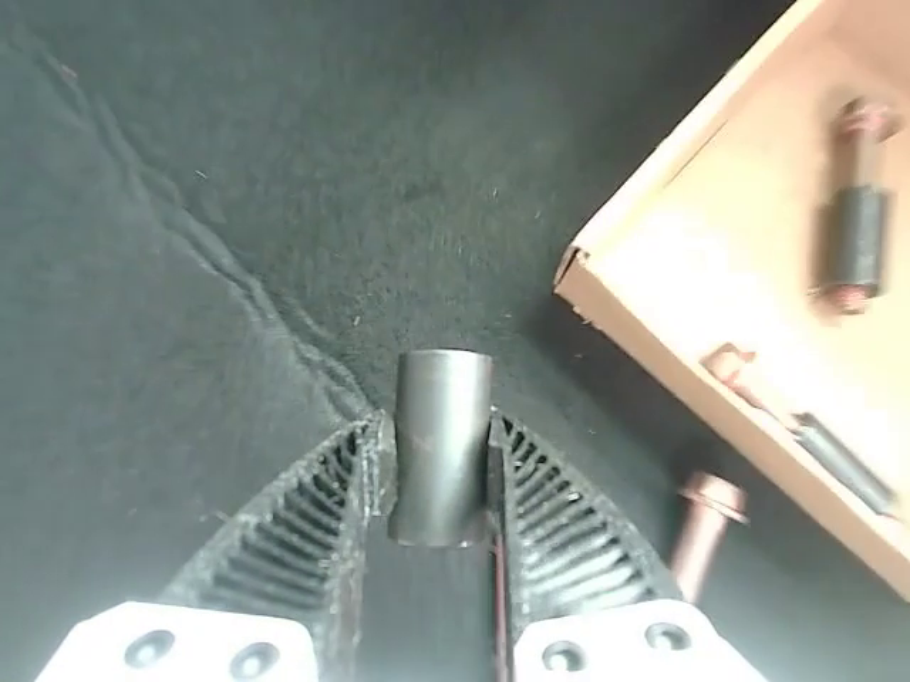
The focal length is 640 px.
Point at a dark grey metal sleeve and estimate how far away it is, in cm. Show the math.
Position in the image: (442, 456)
Endpoints: (435, 546), (446, 350)
Size in pixels = √((446 - 435)² + (546 - 350)²) = 196 px
Actual size ≈ 3.8 cm
Distance from the camera = focal length × actual size / size in pixels = 640 × 3.8 / 196 = 12.4 cm
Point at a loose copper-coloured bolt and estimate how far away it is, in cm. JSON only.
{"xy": [705, 534], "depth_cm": 21.1}
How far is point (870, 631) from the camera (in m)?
0.215
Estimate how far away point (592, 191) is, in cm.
24.7
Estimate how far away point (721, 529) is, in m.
0.220
